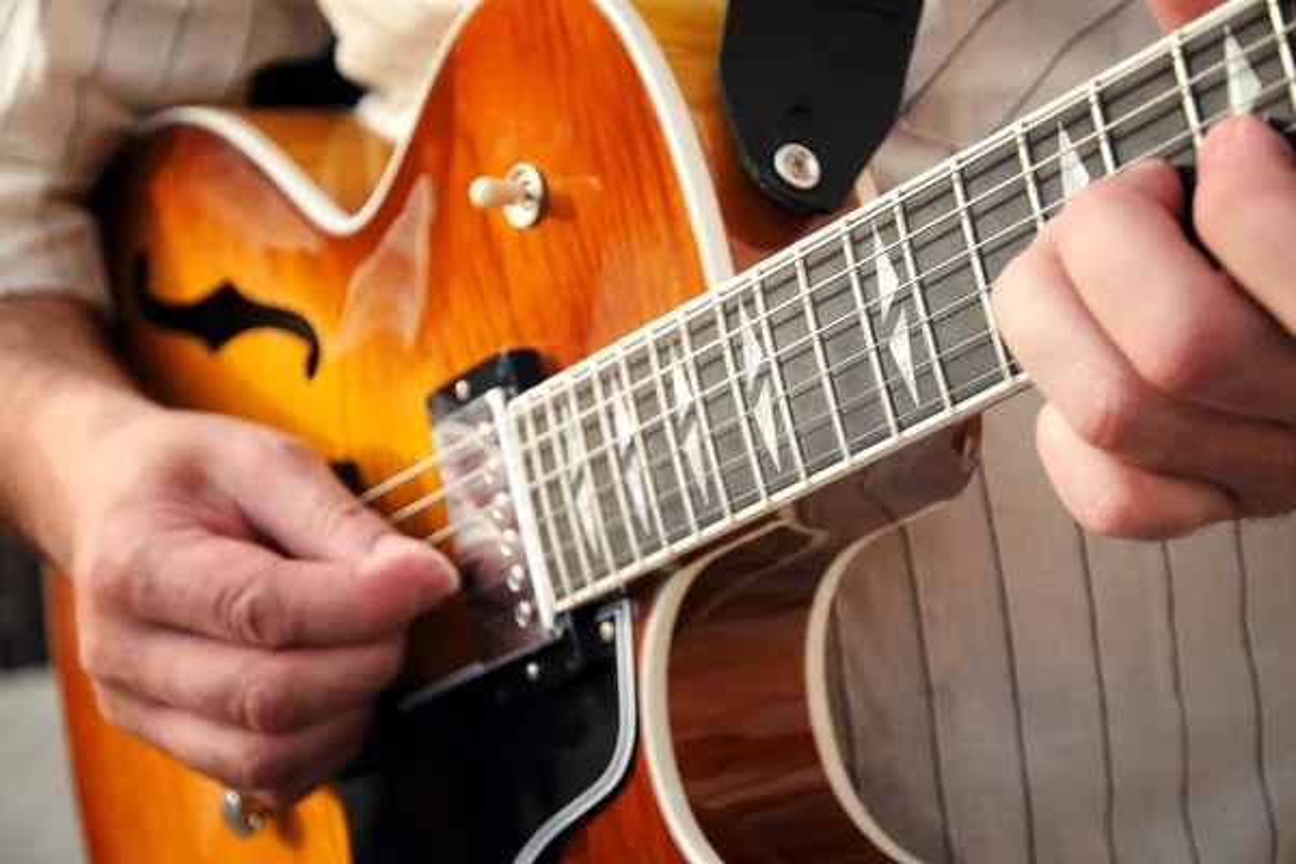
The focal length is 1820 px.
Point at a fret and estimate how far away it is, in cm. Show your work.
Pixel: (979, 290)
Edge pixels: (957, 163), (979, 392)
Size in the image = sqrt((979 - 957)^2 + (392 - 163)^2) = 230 px
Real size ≈ 5.3 cm
Distance from the camera = focal length * real size / size in the image = 1820 * 5.3 / 230 = 41.9 cm
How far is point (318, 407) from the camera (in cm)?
62.5
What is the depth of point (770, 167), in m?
0.49
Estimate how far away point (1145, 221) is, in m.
0.38
